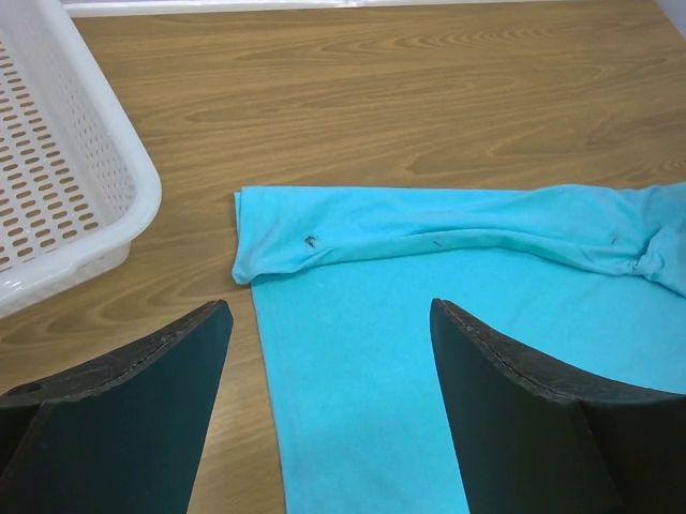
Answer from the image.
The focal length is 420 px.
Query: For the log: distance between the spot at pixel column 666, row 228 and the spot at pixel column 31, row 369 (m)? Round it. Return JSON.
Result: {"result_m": 0.61}
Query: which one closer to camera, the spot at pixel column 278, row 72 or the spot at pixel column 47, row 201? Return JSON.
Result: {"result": "spot at pixel column 47, row 201"}
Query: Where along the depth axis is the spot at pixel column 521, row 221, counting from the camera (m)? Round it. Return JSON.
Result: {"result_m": 0.41}
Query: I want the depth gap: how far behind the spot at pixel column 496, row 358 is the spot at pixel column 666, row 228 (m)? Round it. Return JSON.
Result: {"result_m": 0.37}
